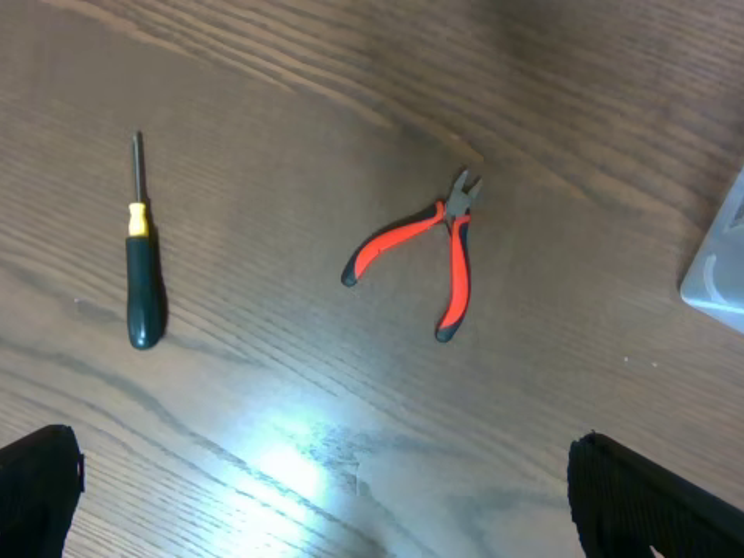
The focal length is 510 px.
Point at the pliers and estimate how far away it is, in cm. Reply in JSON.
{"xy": [448, 211], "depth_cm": 32.8}
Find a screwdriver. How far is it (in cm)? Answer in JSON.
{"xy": [144, 285], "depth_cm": 33.8}
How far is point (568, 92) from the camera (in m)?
0.327
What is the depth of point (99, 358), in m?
0.356
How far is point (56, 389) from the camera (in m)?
0.359
